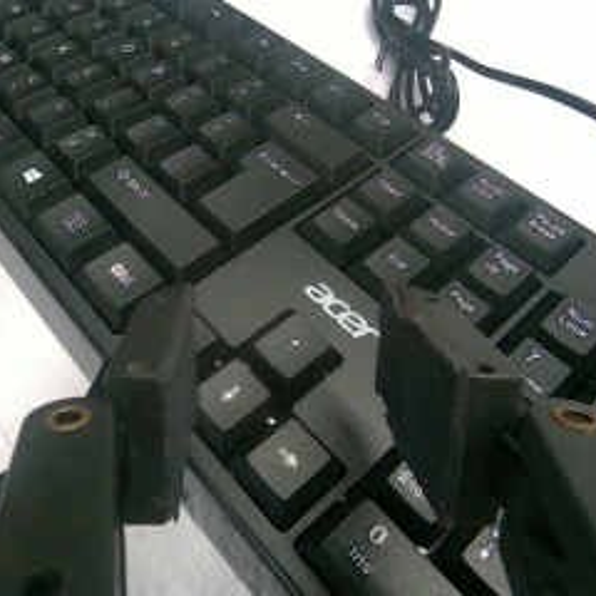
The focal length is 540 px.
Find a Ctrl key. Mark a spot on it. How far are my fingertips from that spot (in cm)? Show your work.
Where the fingertips would meet: pixel (282, 328), depth ≈ 11.2 cm
Ctrl key: pixel (117, 279), depth ≈ 13.9 cm
Ahead = object depth − fingertip depth = 13.9 − 11.2 = 2.7 cm
Right of the fingertips ≈ -4.0 cm
Down from the fingertips ≈ -1.1 cm
Straight-line distance = √(ahead² + right² + down²) = √(2.7² + (-4.0)² + (-1.1)²) = 4.9 cm
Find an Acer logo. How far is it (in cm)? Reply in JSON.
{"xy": [351, 321], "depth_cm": 13.6}
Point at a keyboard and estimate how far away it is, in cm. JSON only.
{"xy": [170, 155], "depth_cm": 16.7}
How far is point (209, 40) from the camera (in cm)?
20.3
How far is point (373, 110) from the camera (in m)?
0.18
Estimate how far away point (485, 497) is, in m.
0.07
